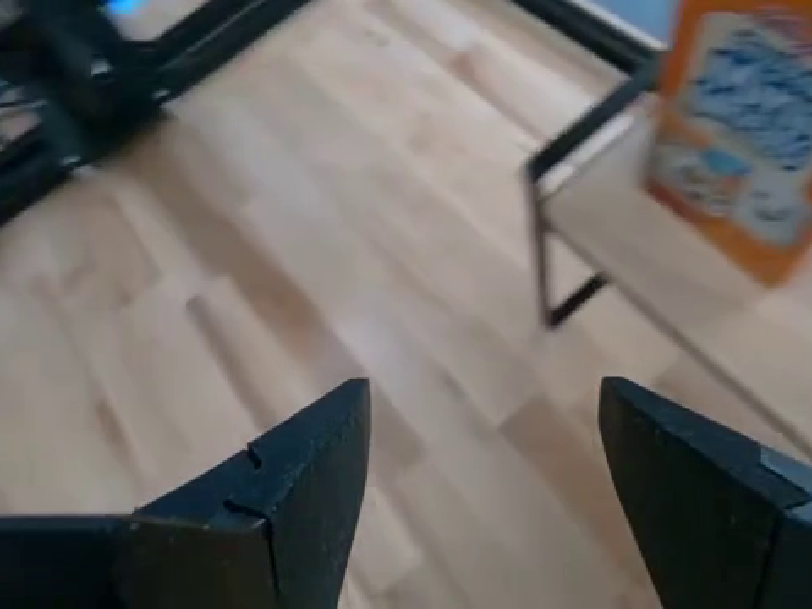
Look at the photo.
Check whether the orange shelf box seen at (785,119) lies right of the TCP. Answer: Yes.
What's the vertical misalignment between the gripper heading and the orange shelf box seen at (785,119), seen in the wrist cam in mm? Answer: Up 51 millimeters.
